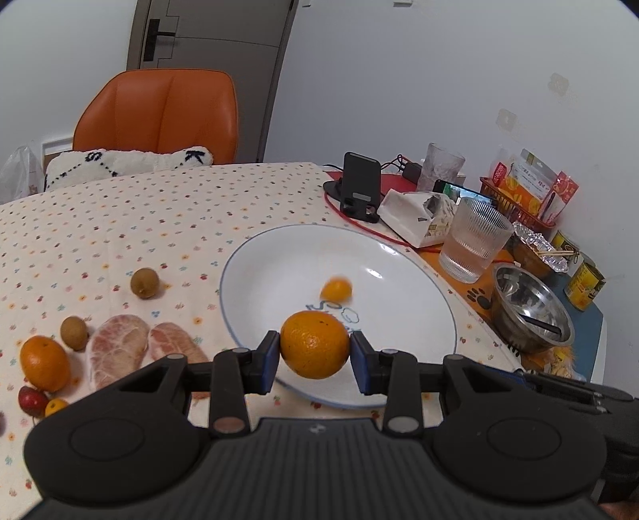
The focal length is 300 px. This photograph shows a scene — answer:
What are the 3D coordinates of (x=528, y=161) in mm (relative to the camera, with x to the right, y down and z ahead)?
(540, -271, 582)

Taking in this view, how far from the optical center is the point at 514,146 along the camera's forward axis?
0.632 meters

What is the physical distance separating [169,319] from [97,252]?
0.134m

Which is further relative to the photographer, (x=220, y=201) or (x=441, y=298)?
(x=220, y=201)

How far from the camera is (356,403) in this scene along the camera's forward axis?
170mm

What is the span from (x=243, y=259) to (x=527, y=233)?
23.69 inches

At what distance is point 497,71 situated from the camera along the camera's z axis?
23.55 inches

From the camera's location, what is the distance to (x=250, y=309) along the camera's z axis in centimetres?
23.8

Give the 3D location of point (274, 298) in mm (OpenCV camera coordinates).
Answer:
(-38, 28, 267)

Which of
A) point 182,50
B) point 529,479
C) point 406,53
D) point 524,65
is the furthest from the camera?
point 182,50

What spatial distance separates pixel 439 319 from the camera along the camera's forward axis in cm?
26.1

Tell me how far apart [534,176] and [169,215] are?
0.782 meters

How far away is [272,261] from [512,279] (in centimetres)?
33.0

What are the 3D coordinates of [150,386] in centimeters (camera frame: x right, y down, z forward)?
(-5.4, 3.8, 8.0)

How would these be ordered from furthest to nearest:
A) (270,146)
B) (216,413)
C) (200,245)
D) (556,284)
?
1. (270,146)
2. (556,284)
3. (200,245)
4. (216,413)

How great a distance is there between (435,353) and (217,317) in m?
0.188

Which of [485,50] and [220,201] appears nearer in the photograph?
[220,201]

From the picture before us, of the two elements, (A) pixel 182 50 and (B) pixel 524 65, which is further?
(A) pixel 182 50

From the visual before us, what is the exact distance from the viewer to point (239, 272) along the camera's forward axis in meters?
0.247

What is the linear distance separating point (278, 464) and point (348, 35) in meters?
1.437

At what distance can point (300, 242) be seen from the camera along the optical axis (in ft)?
1.005

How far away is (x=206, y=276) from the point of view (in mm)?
276

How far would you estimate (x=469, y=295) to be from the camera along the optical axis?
367 millimetres
